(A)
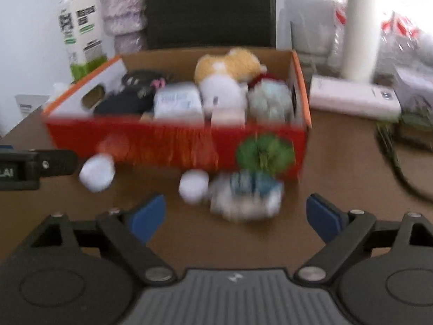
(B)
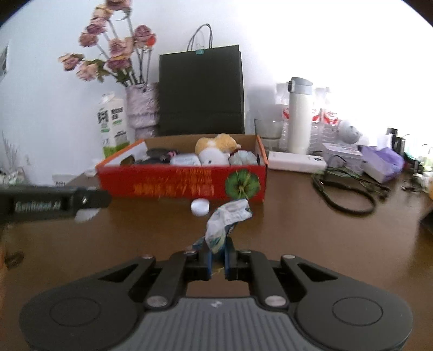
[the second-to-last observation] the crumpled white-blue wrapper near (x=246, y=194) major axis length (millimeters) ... 69
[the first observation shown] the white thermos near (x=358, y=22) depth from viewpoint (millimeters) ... 362
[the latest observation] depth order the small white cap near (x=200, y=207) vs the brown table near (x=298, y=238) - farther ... small white cap
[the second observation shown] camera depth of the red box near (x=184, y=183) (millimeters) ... 336
